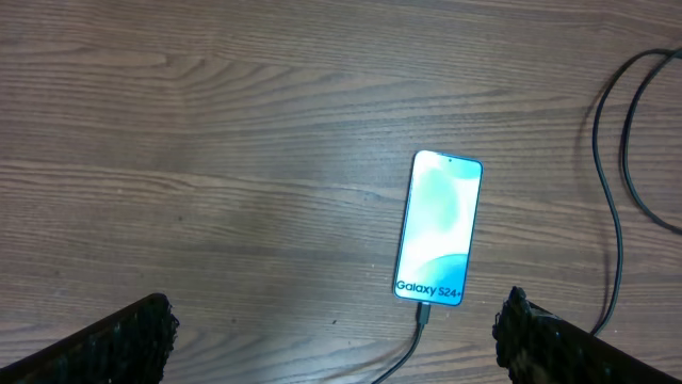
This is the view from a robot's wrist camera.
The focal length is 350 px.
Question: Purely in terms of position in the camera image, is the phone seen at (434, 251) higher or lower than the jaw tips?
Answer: Higher.

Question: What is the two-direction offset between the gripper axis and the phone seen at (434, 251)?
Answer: Right 9.8 cm, down 14.6 cm.

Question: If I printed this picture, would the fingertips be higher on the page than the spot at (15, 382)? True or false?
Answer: True.

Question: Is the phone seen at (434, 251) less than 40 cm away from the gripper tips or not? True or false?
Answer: True.

